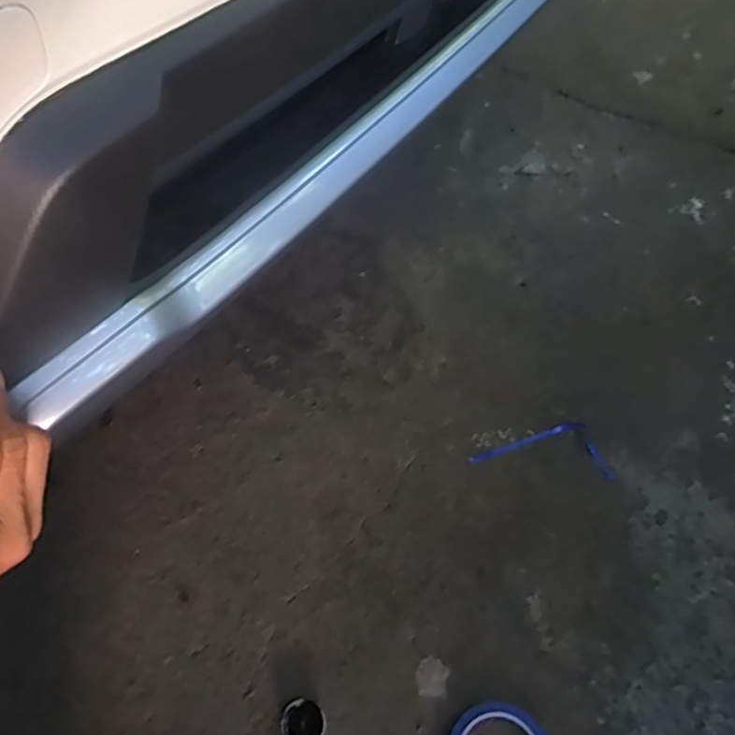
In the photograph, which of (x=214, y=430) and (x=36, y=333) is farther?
(x=214, y=430)

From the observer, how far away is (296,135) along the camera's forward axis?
486 mm

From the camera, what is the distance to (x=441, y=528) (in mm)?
696

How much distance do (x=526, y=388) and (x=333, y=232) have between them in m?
0.37

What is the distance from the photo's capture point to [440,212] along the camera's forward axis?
975 mm

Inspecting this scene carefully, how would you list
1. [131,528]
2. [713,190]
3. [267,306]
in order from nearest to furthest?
[131,528], [267,306], [713,190]

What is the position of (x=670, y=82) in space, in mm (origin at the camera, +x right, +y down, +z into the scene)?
(596, -562, 1223)

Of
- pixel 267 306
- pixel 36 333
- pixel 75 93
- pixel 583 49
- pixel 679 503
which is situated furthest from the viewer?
pixel 583 49

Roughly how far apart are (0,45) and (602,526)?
705mm

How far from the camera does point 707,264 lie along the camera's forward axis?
37.28 inches

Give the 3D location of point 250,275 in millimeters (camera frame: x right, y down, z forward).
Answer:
(-88, -69, 450)

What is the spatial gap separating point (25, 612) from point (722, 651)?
72.0cm

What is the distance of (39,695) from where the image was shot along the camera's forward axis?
1.865 feet

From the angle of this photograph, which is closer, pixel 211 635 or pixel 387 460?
pixel 211 635

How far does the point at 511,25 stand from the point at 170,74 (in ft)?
1.65

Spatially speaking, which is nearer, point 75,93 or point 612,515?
point 75,93

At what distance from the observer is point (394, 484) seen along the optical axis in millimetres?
720

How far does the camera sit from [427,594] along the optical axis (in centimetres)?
65.5

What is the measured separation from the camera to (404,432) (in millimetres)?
755

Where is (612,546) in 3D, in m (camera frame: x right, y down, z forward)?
(0.278, 0.204, 0.695)

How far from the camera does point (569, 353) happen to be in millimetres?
843

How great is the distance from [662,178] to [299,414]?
2.498 feet

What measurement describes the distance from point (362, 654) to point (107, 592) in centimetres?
27.4
